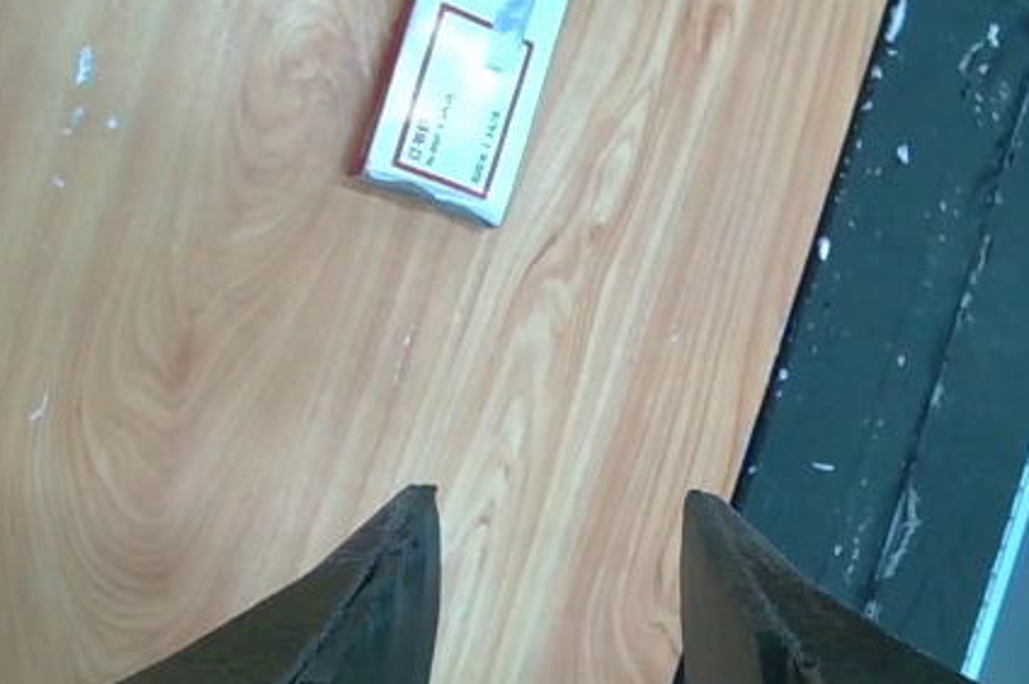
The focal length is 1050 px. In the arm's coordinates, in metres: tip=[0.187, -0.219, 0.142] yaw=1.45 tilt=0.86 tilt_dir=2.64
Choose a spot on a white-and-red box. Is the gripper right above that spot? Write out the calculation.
White-and-red box: pixel (481, 27)
Going straight down, the gripper lands at: (346, 400)
Gap right in the image ≈ 0.032 m
Gap up in the image ≈ 0.096 m
Image right, in the arm's axes = (cos(yaw), sin(yaw)) = (cos(1.45), sin(1.45)) = (0.121, 0.993)
Image up, in the arm's axes = (-sin(yaw), cos(yaw)) = (-0.993, 0.121)
Move = gap right × image right + gap up × image up = 0.032 × (0.121, 0.993) + 0.096 × (-0.993, 0.121) = (-0.091, 0.043) m
New position = tip + move = (0.187, -0.219) + (-0.091, 0.043) = (0.096, -0.176) m
Length of the move = √((-0.091)² + 0.043²) = 0.101 m
Lined up (within 0.02 m)? 0.101 ≥ 0.02, so no
